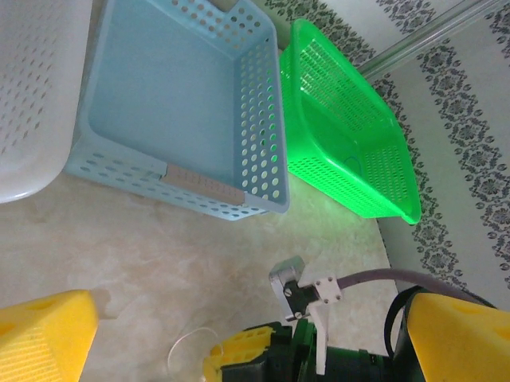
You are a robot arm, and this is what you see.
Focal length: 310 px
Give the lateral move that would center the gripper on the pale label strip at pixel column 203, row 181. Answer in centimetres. Measured sideways from the fingers, the position of the pale label strip at pixel column 203, row 181 is 3.9cm to the left.
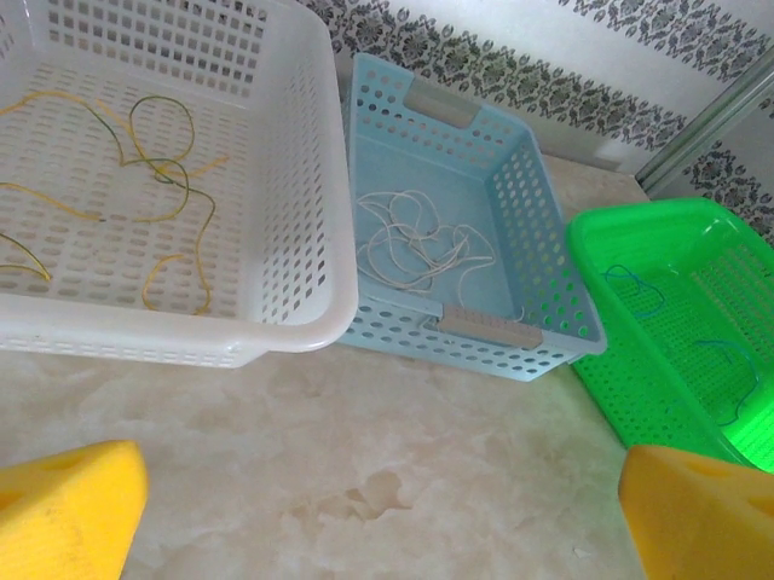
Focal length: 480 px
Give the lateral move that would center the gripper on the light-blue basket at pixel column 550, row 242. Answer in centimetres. Measured sideways from the fingers, the position of the light-blue basket at pixel column 550, row 242 is 15.4cm to the right.
